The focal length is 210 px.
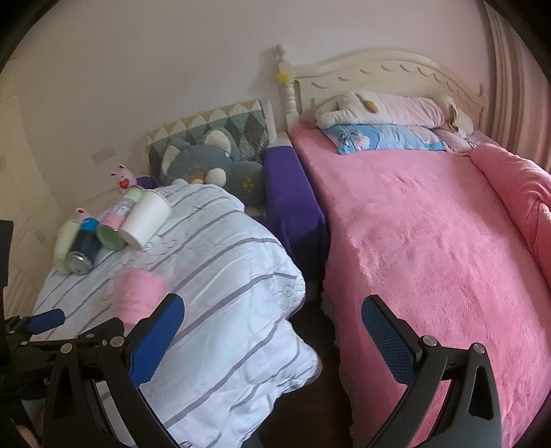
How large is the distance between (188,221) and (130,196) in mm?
153

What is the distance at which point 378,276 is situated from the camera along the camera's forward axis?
393 millimetres

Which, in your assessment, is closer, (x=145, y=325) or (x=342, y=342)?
(x=145, y=325)

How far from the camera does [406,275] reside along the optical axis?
1.206ft

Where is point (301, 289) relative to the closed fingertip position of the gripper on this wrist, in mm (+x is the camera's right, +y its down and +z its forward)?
(62, 75, 309)

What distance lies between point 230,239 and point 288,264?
0.490 ft

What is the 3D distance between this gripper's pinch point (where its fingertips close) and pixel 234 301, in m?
0.116

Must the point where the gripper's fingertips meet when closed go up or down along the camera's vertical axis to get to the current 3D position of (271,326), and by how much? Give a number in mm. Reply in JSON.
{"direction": "down", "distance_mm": 75}

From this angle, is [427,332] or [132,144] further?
[132,144]

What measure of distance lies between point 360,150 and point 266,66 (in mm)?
687

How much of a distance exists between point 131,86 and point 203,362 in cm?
145.3

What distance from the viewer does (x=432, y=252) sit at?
38.4cm

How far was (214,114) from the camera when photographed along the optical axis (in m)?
0.953

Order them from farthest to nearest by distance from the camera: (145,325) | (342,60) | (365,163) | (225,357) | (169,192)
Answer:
(342,60) > (365,163) > (169,192) > (225,357) > (145,325)

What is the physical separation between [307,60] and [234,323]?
1.255 m

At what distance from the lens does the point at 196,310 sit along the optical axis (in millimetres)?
219

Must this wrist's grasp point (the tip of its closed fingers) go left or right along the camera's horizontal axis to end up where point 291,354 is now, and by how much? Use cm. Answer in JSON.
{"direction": "right", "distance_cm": 2.7}

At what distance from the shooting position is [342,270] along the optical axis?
498 mm

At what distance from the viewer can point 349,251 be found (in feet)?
1.541

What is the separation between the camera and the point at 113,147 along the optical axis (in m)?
1.076

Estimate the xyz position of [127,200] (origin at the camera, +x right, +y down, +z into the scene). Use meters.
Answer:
(-0.284, -0.070, 0.345)

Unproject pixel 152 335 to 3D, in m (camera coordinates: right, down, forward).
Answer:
(-0.051, 0.042, 0.073)

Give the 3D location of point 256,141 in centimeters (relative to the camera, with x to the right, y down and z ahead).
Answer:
(-7.2, -45.8, 95.7)

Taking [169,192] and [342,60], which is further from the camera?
[342,60]

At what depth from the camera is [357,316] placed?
1.286 feet

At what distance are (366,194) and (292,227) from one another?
24.8cm

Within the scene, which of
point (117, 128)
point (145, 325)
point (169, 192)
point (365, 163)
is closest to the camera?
point (145, 325)
